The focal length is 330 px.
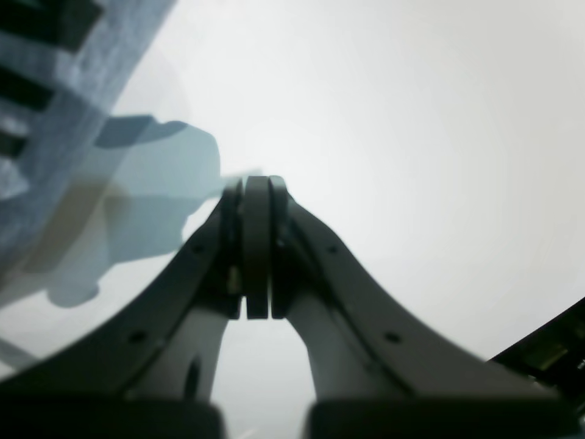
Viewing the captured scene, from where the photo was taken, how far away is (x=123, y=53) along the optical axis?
9.9cm

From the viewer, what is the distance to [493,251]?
0.278m

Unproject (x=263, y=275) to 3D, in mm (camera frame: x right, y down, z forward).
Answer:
(-8, 15, 91)

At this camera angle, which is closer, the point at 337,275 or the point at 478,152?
the point at 337,275

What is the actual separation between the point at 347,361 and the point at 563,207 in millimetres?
306

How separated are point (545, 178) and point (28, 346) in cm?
33.0

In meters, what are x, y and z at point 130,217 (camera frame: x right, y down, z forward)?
(-0.066, -0.001, 0.135)

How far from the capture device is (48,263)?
0.438 ft

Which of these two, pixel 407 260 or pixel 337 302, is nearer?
pixel 337 302

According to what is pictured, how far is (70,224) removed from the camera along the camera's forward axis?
0.419ft

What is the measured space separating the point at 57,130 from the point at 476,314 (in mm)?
380

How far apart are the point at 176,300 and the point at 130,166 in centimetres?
7.7

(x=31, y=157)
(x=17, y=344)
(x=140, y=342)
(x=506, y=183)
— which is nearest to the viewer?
(x=140, y=342)

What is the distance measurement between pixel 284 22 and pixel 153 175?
0.074m

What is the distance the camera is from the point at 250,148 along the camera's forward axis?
0.138 m

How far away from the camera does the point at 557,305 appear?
0.443 m

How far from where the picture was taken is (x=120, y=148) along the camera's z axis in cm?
11.8

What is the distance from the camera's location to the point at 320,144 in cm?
15.0

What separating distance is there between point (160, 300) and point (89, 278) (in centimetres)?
10.2

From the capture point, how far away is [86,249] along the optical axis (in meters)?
0.136

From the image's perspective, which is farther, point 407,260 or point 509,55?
point 407,260

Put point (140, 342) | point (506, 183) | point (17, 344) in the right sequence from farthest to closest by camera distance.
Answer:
1. point (506, 183)
2. point (17, 344)
3. point (140, 342)

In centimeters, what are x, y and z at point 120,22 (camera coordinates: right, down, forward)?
(-4.9, -5.6, 9.4)
